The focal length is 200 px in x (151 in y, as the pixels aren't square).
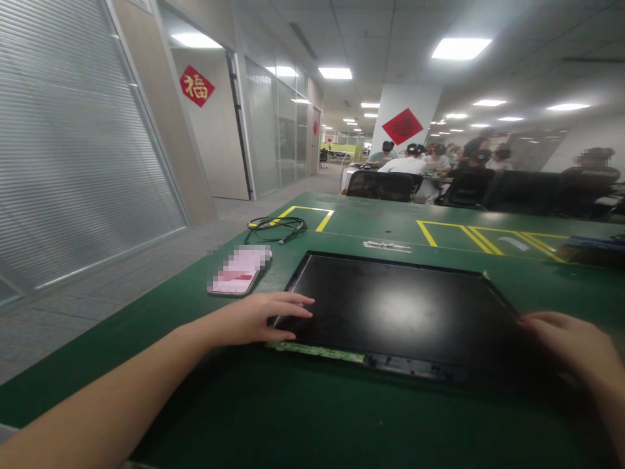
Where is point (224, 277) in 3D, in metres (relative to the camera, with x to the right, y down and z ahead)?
(-0.169, 0.111, 0.420)

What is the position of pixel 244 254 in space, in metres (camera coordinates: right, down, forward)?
(-0.144, 0.056, 0.457)

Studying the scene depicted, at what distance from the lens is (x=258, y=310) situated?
0.887 ft

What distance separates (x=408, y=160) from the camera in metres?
2.251

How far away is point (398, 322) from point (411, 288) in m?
0.392

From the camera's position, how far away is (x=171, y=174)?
1.783 m

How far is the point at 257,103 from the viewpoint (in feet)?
8.028

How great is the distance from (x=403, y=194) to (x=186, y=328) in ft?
5.035

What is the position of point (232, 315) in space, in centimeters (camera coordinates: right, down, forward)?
(-9.8, 13.4, 26.5)

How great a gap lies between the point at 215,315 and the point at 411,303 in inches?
52.91

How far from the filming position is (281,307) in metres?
0.286

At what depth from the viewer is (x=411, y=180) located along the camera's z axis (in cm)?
136.0

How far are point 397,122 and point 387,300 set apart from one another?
4.639 metres

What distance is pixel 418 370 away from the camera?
0.855 feet

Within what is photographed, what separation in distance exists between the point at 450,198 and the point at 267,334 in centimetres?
278.1

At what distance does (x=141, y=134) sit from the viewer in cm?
151.0

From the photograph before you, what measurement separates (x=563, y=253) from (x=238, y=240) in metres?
1.033

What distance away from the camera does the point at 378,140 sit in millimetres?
4083
